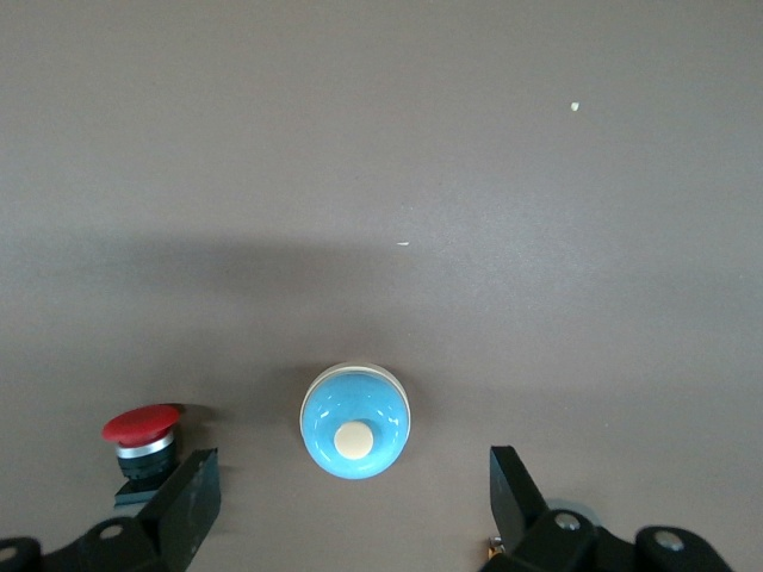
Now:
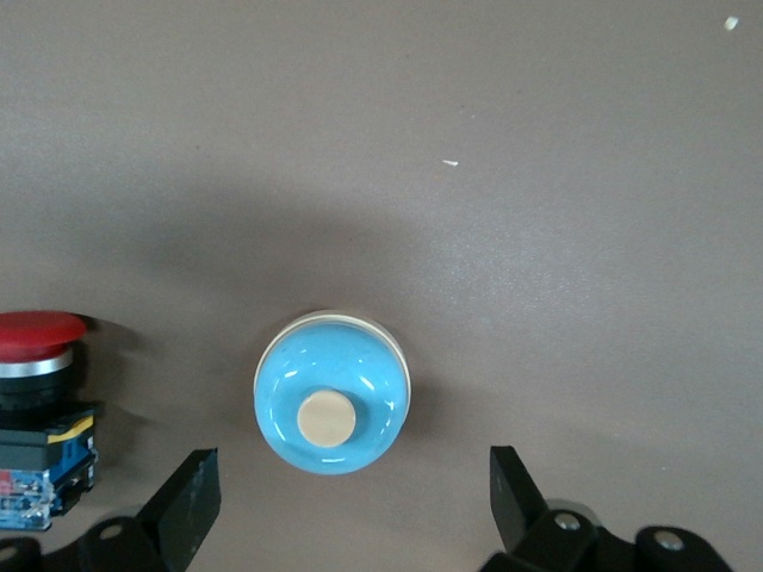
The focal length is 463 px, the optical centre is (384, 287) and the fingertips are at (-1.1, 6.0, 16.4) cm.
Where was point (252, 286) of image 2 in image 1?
[284, 358]
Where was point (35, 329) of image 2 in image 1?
[145, 421]
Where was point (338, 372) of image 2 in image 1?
[355, 407]
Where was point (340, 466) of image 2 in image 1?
[371, 470]
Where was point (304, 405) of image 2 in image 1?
[337, 434]
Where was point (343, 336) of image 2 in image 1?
[354, 381]
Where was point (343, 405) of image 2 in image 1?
[363, 429]
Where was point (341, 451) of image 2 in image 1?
[369, 459]
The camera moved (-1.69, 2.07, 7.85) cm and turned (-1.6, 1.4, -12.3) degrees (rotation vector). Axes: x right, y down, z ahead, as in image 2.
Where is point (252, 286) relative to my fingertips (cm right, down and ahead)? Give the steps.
In image 1: (284, 358)
Lens distortion: small
Corrected for the turn = (284, 358) rotated by (1.6, -1.4, 12.3) degrees = (261, 321)
Parallax in y = 321 - 286 = 35 px
Pixels from centre = 321 - 287 = 34 px
Depth = (focal length * move down - pixels from centre * move ahead) / parallax = (463 * 2.07 - 34 * 7.85) / 35 = (958.41 - 266.9) / 35 = 691.51 / 35 = 19.8 cm
Right of the camera = (x - centre x) * depth / focal length = (252 - 384) * 19.8 / 463 = -5.6 cm
Down from the camera = (y - centre y) * depth / focal length = (286 - 287) * 19.8 / 463 = 0.0 cm
From the fingertips = (right, down, depth) - fingertips = (-5.6, 0.0, 19.8) - (-1.1, 6.0, 16.4) = (-4.5, -6.0, 3.4) cm
Would the fingertips close on that exact spot? no
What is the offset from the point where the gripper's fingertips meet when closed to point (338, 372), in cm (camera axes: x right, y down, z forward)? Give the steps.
In image 1: (355, 407)
Lens distortion: small
Corrected for the turn = (355, 407) rotated by (1.6, -1.4, 12.3) degrees = (320, 384)
Parallax in x = 320 - 338 = -18 px
Pixels from centre = 320 - 384 = -64 px
Depth = (focal length * move right - pixels from centre * move ahead) / parallax = (463 * (-1.69) - (-64) * 7.85) / (-18) = (-782.47 - (-502.4)) / (-18) = -280.07 / (-18) = 15.6 cm
Right of the camera = (x - centre x) * depth / focal length = (338 - 384) * 15.6 / 463 = -1.5 cm
Down from the camera = (y - centre y) * depth / focal length = (372 - 287) * 15.6 / 463 = 2.9 cm
From the fingertips = (right, down, depth) - fingertips = (-1.5, 2.9, 15.6) - (-1.1, 6.0, 16.4) = (-0.4, -3.1, -0.8) cm
Would the fingertips close on that exact spot? no
